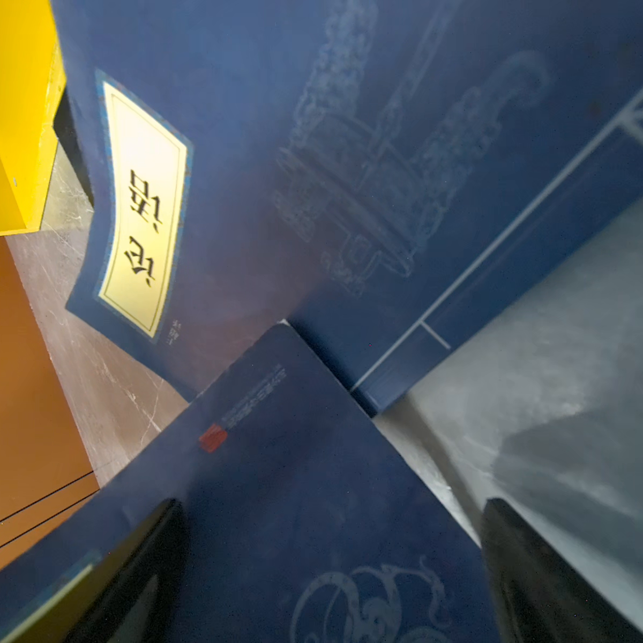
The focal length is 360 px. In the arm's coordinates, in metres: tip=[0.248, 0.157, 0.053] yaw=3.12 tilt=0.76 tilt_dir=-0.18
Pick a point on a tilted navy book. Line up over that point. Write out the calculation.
Tilted navy book: at (285, 401)
Where the gripper would land: (327, 518)
Gap right in the image ≈ -0.021 m
Gap up in the image ≈ 0.022 m
Image right, in the arm's axes = (cos(yaw), sin(yaw)) = (cos(3.12), sin(3.12)) = (-1.000, 0.022)
Image up, in the arm's axes = (-sin(yaw), cos(yaw)) = (-0.022, -1.000)
Move = gap right × image right + gap up × image up = -0.021 × (-1.000, 0.022) + 0.022 × (-0.022, -1.000) = (0.021, -0.022) m
Target = tip + move = (0.248, 0.157) + (0.021, -0.022) = (0.269, 0.135) m
Length of the move = √(0.021² + (-0.022)²) = 0.030 m
Lined up before moving (within 0.02 m)? 0.030 ≥ 0.02, so no
